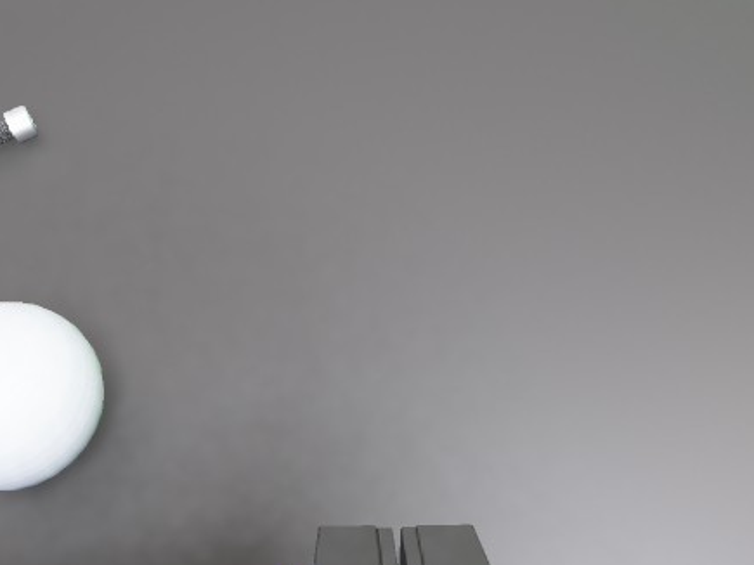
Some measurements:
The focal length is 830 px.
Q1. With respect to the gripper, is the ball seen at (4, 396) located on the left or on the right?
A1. left

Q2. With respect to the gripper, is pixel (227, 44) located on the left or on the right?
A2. left

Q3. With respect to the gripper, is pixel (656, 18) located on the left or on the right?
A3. right

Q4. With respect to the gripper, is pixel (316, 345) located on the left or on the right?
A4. left

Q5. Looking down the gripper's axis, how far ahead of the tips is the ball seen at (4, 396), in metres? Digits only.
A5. 0.06

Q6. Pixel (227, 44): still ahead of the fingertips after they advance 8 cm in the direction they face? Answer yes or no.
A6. Yes.

